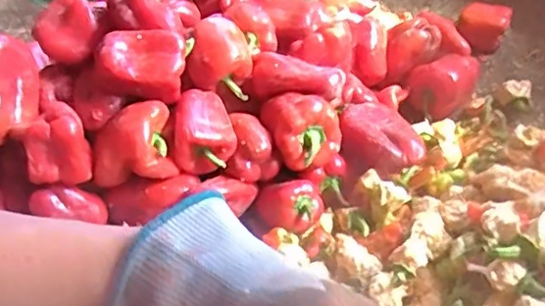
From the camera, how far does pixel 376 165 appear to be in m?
0.663

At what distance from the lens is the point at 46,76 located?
0.634 m

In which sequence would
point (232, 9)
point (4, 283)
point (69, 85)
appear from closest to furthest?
point (4, 283) → point (69, 85) → point (232, 9)

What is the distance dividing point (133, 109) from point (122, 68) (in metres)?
0.049

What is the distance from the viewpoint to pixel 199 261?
239mm

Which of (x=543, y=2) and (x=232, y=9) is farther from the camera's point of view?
(x=543, y=2)

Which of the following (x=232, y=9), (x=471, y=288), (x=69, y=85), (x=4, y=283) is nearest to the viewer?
(x=4, y=283)

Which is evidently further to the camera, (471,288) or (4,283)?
(471,288)

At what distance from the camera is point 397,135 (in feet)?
2.166

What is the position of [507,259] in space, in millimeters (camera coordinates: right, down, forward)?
(205, 93, 501)

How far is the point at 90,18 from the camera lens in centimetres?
61.1

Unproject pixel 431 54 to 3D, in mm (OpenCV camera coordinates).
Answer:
(212, -132, 759)

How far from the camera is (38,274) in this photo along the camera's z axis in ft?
0.795

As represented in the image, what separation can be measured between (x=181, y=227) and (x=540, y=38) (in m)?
0.774

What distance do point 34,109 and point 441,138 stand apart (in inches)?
18.05

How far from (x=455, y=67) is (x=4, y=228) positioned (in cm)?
62.7

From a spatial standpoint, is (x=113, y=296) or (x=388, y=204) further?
(x=388, y=204)

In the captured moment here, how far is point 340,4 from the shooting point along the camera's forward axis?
2.731 feet

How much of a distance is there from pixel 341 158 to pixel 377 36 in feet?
0.572

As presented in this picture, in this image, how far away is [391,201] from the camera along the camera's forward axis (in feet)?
2.087

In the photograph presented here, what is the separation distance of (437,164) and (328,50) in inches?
7.25

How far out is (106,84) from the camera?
0.611m

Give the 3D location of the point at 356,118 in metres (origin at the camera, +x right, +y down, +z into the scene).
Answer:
(0.101, -0.042, 0.684)
